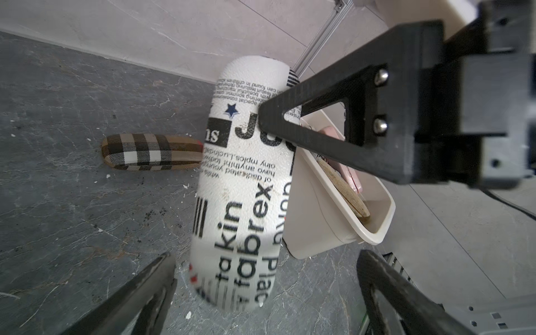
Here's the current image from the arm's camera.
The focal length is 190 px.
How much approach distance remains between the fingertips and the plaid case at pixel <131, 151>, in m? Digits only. 0.197
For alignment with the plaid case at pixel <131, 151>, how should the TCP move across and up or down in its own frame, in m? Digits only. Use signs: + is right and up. (-0.207, -0.030)
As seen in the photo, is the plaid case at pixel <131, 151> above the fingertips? yes
